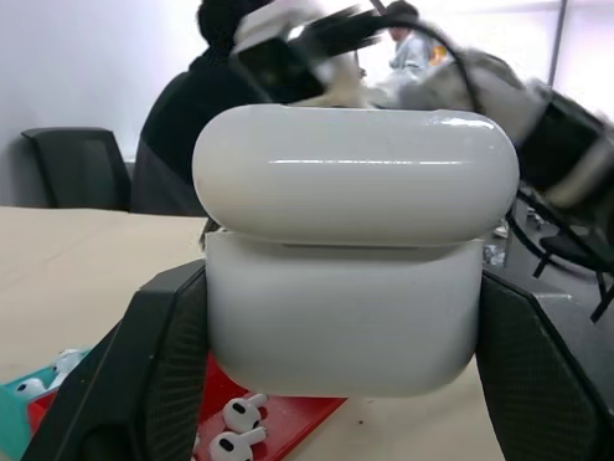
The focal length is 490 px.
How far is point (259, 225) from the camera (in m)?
0.081
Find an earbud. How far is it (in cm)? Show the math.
Pixel: (228, 449)
Edge pixels: (216, 436), (252, 455)
Apparent size = √((252 − 216)² + (455 − 436)²) = 41 px
True size ≈ 1.8 cm
Distance from the camera = focal length × true size ÷ apparent size = 490 × 1.8 ÷ 41 = 21.5 cm
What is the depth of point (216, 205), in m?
0.081
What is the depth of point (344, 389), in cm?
8.7
